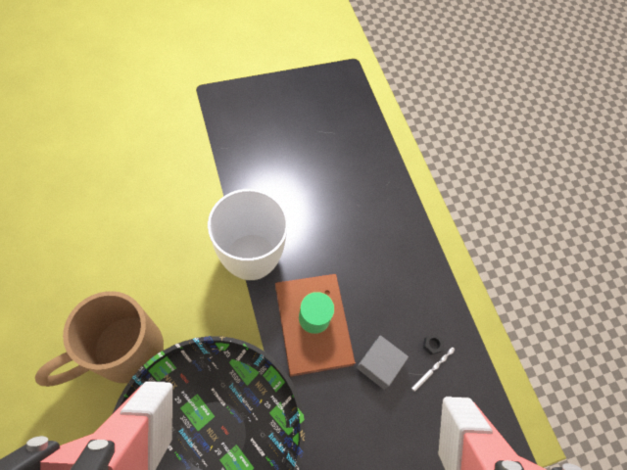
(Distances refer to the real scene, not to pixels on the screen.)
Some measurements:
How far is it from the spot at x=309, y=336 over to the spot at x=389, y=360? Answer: 3.5 inches
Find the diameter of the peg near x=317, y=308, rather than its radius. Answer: 1.4 inches
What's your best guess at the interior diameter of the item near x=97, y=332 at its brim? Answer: 2.5 inches
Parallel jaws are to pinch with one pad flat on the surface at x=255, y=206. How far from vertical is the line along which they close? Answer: 87 degrees
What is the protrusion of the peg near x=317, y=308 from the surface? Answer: 1.5 inches
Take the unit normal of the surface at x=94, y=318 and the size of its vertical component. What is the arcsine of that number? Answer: 0 degrees
